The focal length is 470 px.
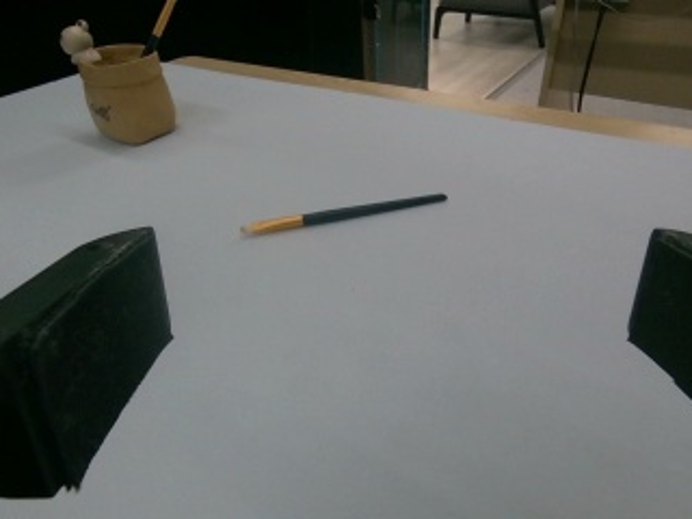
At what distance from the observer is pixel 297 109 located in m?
0.524

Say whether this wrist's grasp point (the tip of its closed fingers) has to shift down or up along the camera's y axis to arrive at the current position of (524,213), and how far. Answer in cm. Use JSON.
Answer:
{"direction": "up", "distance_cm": 3.9}

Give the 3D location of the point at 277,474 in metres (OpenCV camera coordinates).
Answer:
(-0.028, 0.088, 0.194)

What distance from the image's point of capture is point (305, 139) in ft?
1.498

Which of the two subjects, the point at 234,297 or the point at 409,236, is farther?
the point at 409,236

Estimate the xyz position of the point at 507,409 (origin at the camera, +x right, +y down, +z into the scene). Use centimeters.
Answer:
(7.2, 6.7, 20.6)

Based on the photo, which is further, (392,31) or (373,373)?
(392,31)

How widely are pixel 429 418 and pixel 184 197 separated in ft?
0.887

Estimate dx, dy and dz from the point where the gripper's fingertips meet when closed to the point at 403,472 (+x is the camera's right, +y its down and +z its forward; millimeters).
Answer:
(8, 80, 77)

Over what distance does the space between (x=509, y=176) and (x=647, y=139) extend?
19.3 centimetres

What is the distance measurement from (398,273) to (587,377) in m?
0.119

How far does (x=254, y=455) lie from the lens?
0.202 metres

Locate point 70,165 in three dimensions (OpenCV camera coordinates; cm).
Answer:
(-25.4, -8.7, 44.8)

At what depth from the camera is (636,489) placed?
17.2 cm

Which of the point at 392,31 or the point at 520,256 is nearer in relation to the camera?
the point at 520,256

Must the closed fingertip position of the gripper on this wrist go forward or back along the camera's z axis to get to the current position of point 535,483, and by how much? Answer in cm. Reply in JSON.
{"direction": "forward", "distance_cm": 6.7}

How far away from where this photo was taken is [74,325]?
65 millimetres

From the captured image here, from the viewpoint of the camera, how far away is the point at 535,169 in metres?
0.377

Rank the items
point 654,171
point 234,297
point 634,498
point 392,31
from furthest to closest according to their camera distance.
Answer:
point 392,31 → point 654,171 → point 234,297 → point 634,498

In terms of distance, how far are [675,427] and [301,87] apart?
0.520 m

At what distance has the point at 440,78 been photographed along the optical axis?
2706mm

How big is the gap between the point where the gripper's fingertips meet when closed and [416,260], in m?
0.186

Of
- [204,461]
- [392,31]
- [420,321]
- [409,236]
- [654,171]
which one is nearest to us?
[204,461]

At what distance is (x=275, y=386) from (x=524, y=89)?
2.662m

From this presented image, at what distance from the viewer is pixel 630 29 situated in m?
1.292

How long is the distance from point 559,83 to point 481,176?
136.6cm

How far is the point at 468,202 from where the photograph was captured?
1.133 feet
